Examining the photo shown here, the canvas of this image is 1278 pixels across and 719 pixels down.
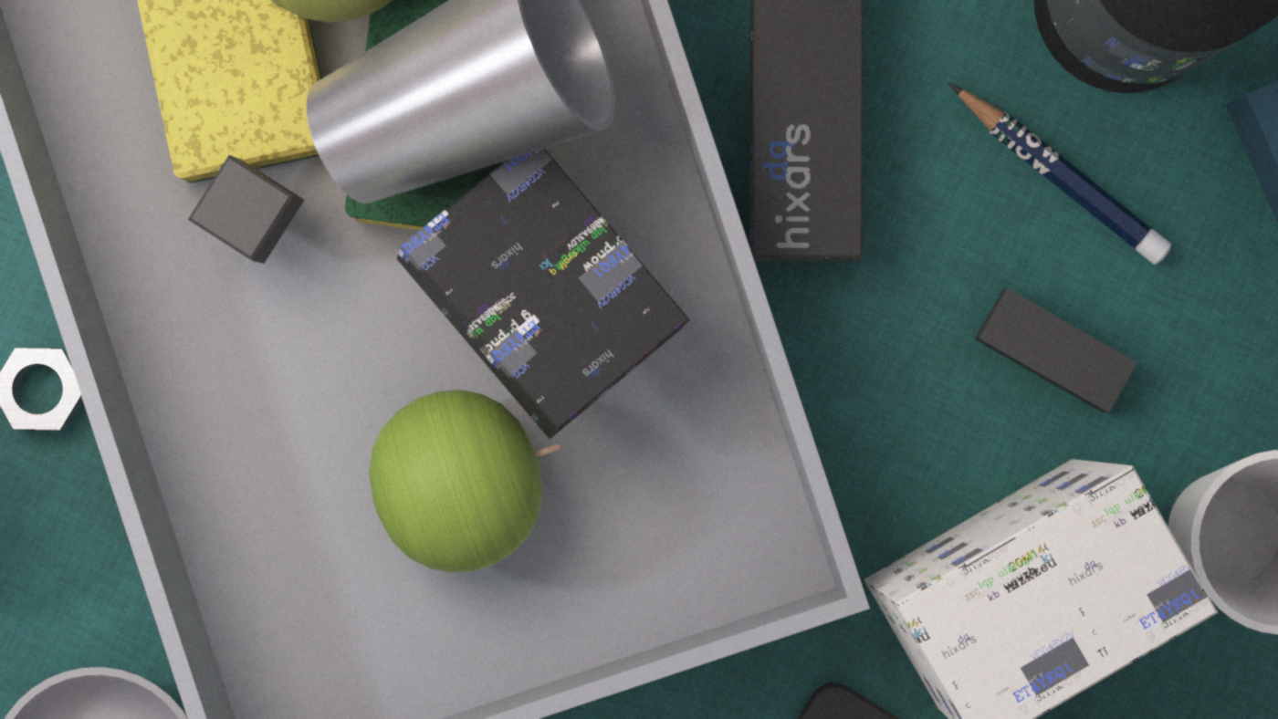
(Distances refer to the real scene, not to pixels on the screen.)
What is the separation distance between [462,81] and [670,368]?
174mm

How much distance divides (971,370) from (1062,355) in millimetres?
39

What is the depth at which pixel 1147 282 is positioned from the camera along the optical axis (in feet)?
4.31

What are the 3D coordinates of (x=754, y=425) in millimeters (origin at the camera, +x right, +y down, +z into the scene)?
(47, 27, 1309)

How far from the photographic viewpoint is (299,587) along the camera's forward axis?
51.47 inches

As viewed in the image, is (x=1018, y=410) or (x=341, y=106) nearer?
(x=341, y=106)

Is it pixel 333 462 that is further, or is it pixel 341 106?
pixel 333 462

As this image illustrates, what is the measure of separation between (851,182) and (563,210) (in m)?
0.12

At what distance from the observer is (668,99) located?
131.1 cm

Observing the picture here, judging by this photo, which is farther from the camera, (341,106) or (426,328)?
(426,328)

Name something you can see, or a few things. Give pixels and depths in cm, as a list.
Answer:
- box (1042,594): 114.9 cm

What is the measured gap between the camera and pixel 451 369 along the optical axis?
1309mm

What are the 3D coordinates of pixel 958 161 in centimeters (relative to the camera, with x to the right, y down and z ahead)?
(13.0, -8.1, 131.3)

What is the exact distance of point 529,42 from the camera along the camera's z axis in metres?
1.18

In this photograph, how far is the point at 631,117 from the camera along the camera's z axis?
131.0 cm

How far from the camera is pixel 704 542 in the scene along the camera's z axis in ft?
4.29

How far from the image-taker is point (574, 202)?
124.2cm

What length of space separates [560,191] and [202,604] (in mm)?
229
